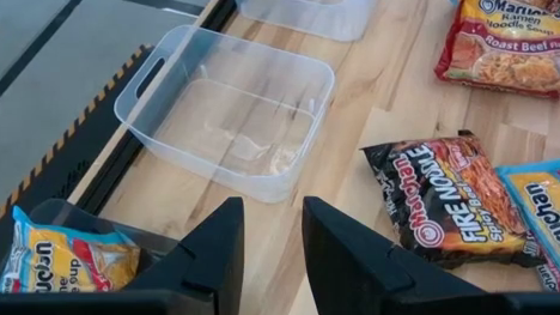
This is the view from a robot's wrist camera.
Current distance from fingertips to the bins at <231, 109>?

That's about 376 mm.

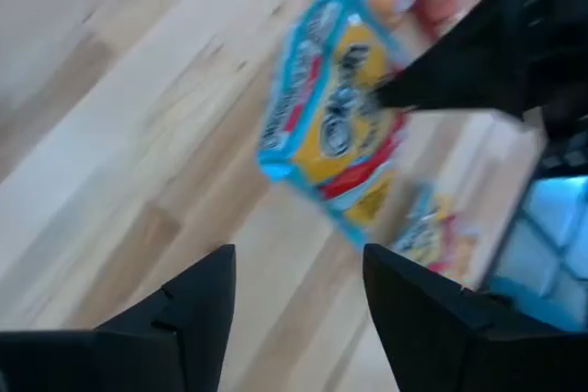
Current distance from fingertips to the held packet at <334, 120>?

That's about 118 mm.

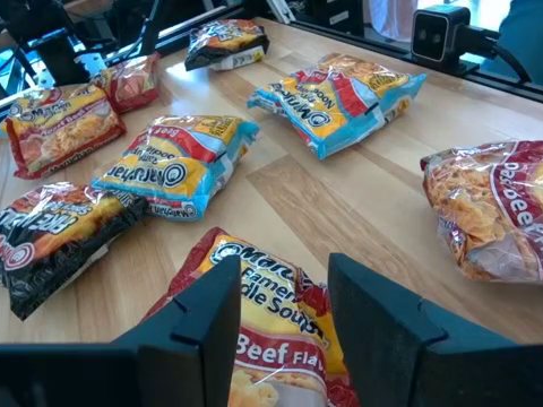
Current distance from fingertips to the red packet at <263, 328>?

That's about 81 mm.

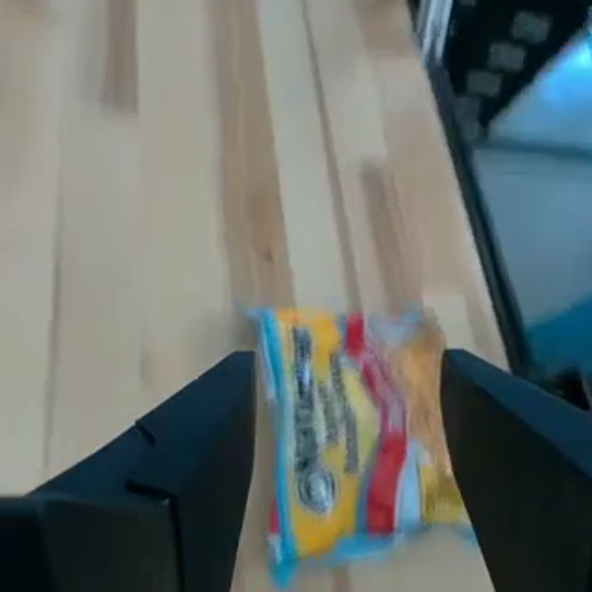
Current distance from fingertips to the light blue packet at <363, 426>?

That's about 199 mm.

